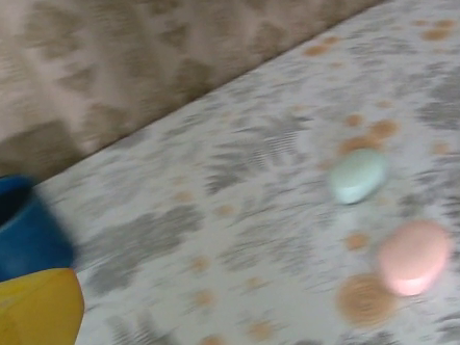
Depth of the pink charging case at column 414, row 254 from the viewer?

28.3 cm

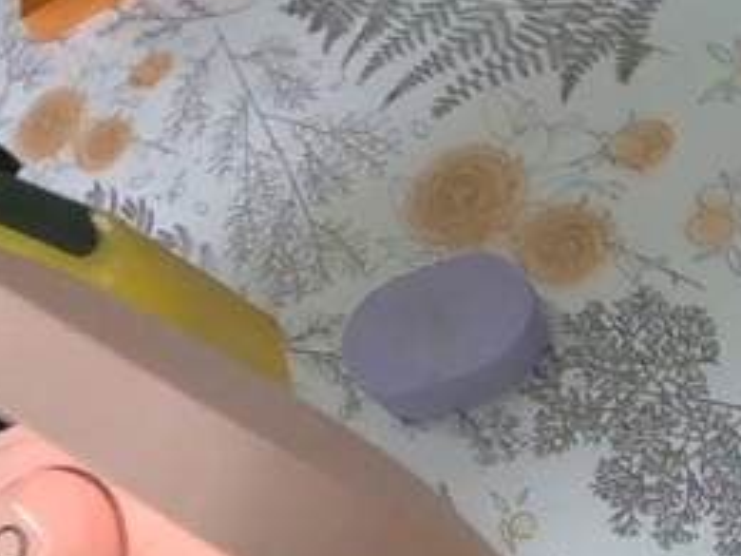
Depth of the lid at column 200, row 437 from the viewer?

7.2 cm

